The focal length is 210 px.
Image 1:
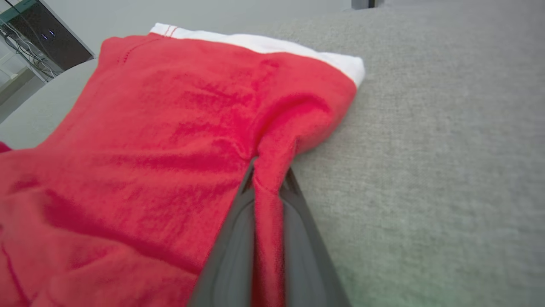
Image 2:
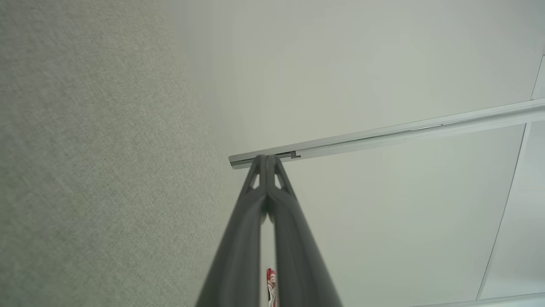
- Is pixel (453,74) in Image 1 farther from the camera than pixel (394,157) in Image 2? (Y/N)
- N
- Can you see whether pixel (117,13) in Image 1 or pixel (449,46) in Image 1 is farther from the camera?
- Pixel (117,13) in Image 1
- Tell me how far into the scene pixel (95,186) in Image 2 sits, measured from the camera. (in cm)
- 15cm
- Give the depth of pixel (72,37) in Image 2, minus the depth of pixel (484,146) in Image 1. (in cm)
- 6cm
